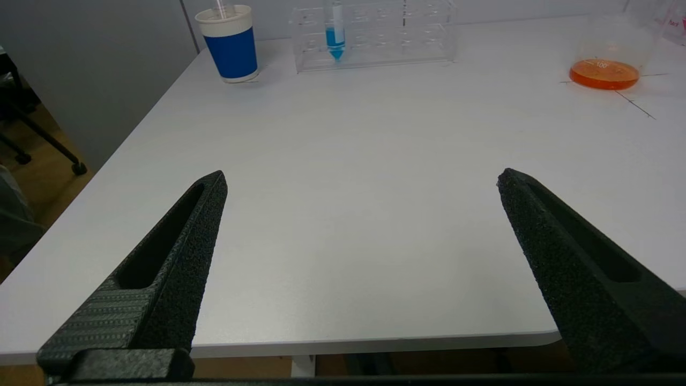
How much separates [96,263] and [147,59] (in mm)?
636

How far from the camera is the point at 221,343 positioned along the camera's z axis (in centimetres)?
21.8

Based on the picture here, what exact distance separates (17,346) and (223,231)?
149 millimetres

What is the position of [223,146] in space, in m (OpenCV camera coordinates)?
(-0.131, -0.050, 0.390)

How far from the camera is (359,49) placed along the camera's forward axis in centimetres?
56.0

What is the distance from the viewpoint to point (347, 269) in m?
0.252

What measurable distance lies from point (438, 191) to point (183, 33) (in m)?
0.664

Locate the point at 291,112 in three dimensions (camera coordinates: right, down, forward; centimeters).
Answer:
(-6.0, -9.8, 43.5)

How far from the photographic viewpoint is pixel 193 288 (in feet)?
0.298

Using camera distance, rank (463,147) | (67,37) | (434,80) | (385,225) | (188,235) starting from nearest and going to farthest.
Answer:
(188,235) → (385,225) → (463,147) → (434,80) → (67,37)

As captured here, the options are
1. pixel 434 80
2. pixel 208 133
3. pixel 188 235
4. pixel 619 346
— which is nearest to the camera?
pixel 619 346

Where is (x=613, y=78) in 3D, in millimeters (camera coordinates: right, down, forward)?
(325, -133, 406)

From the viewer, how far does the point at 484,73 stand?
0.475m

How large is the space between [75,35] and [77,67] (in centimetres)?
8.0

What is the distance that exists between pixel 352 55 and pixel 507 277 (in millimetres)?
425

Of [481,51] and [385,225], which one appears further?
[481,51]

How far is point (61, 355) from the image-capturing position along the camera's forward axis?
60mm

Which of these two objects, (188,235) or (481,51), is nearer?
(188,235)

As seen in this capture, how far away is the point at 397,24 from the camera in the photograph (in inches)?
25.81

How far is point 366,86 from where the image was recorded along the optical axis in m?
0.473

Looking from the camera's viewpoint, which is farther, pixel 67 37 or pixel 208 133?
pixel 67 37

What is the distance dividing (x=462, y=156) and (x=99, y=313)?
324mm

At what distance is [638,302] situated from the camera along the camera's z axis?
0.223 ft
